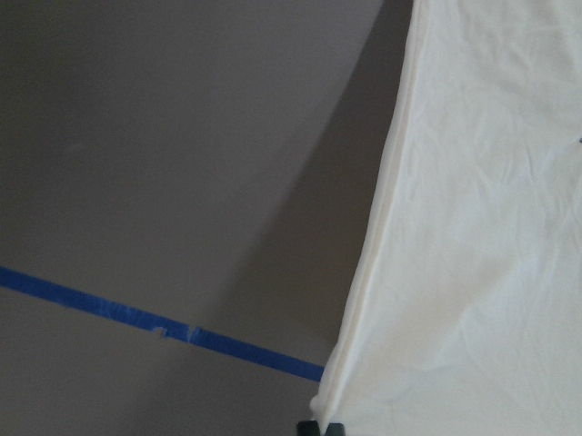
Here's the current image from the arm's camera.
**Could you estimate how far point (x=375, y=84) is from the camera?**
Roughly 26 cm

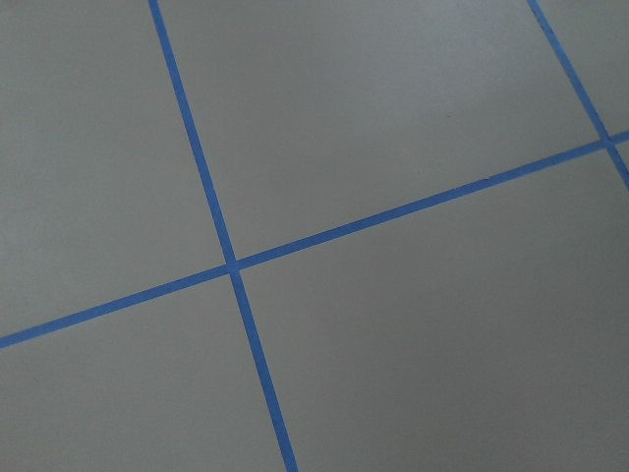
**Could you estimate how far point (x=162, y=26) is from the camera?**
Roughly 50 cm

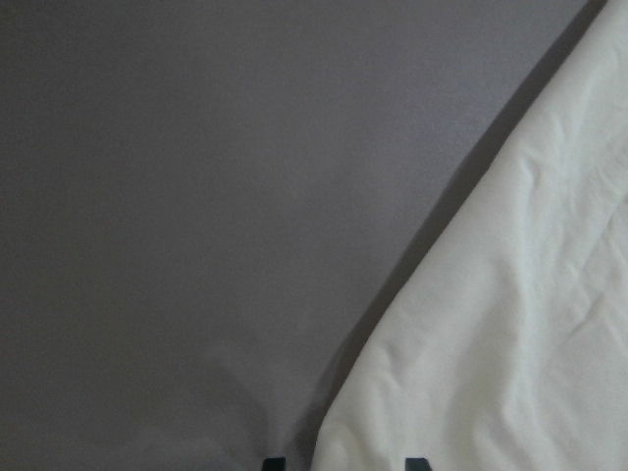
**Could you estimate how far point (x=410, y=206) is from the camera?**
Roughly 18 cm

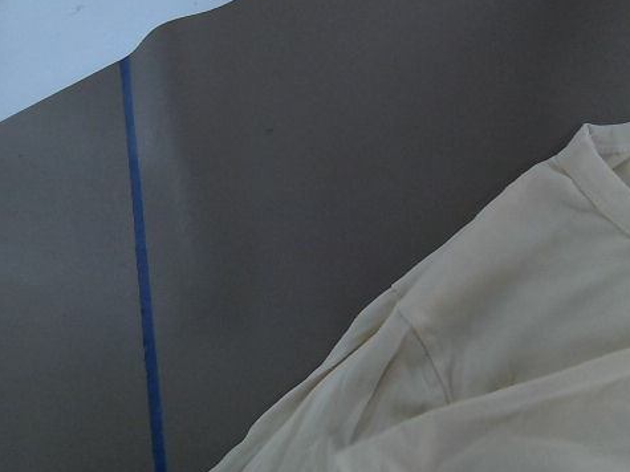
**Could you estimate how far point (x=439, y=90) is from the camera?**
Roughly 38 cm

